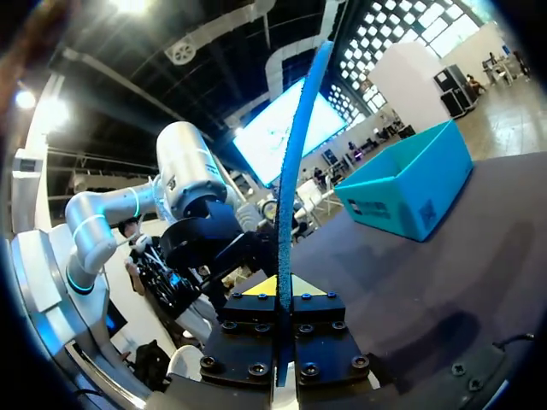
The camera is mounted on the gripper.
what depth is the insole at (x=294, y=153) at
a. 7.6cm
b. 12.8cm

a

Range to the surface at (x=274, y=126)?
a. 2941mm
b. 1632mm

b

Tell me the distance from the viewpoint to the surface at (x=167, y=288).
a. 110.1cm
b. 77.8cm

a

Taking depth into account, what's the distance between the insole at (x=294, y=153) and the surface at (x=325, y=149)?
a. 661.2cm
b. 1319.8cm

a

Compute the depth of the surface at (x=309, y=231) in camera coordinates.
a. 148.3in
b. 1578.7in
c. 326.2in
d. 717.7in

a

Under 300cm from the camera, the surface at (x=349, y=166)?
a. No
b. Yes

a

